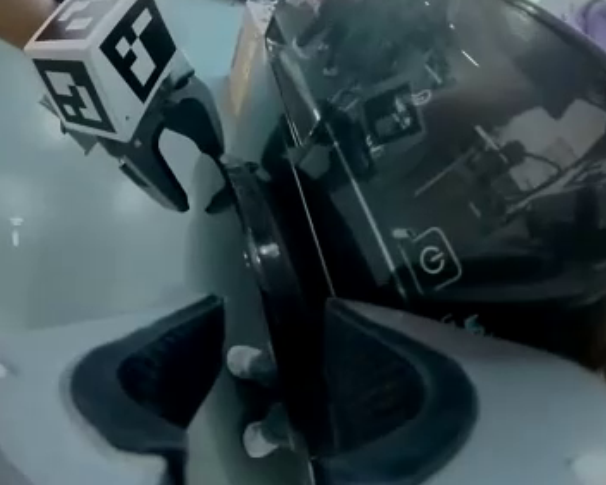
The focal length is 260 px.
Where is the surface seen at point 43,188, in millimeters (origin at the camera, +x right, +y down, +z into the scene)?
(-942, -132, 671)

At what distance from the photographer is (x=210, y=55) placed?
4.507ft

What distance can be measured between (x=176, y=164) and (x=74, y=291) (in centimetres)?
61.7

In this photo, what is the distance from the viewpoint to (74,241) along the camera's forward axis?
0.686 metres

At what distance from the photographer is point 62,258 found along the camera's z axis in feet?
2.137

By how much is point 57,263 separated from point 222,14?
250.4 cm

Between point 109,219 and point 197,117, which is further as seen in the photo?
point 109,219

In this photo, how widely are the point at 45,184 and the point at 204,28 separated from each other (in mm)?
1778

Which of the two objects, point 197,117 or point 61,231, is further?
point 61,231

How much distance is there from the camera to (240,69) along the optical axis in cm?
104.4

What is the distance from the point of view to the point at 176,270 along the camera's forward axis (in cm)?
81.9

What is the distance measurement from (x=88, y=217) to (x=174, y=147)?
0.472 m

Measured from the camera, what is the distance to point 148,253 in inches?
31.38

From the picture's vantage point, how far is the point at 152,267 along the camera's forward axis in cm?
78.7

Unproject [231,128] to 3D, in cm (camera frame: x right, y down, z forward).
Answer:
(-35.5, -56.0, 116.2)

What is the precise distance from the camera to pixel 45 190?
0.673m

